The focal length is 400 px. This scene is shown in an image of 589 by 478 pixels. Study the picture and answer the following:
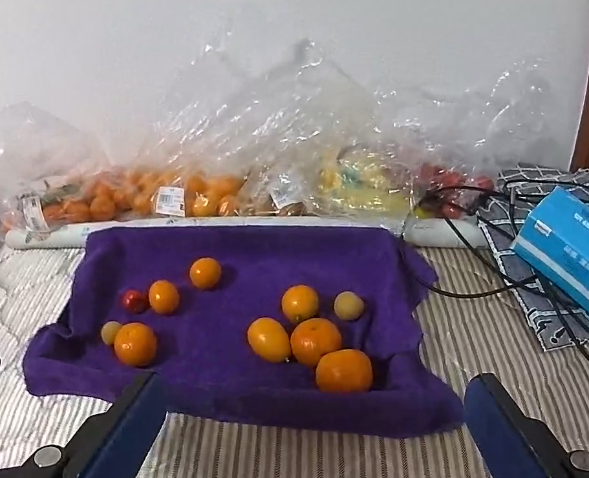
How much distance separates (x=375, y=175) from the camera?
17.59 inches

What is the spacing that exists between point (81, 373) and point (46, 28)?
0.506 metres

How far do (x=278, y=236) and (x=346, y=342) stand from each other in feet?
0.488

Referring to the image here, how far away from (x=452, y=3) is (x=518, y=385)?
475mm

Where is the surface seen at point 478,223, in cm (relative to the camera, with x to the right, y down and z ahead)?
(21.0, -2.0, 42.1)

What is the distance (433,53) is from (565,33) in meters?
0.224

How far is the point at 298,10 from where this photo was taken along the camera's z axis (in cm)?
46.3

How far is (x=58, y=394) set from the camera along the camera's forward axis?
31.5 cm

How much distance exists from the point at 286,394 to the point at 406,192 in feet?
0.821

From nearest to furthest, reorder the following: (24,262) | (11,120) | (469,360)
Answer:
(469,360)
(11,120)
(24,262)

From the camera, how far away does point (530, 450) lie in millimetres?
67

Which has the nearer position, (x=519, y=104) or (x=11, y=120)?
(x=11, y=120)

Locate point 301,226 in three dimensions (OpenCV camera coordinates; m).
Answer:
(0.008, -0.014, 0.436)

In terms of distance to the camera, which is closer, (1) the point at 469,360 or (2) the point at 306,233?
(1) the point at 469,360

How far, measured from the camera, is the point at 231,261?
44.2 cm

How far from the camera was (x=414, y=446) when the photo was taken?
0.263 meters

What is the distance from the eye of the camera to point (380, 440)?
10.67 inches

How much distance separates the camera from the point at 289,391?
0.901 ft

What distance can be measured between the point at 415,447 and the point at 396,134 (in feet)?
1.096

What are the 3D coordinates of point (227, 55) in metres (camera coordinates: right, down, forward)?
(-0.079, -0.212, 0.422)

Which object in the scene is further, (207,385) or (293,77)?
(293,77)

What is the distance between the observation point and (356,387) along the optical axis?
0.274 m

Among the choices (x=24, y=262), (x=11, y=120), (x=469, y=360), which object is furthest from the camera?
(x=24, y=262)
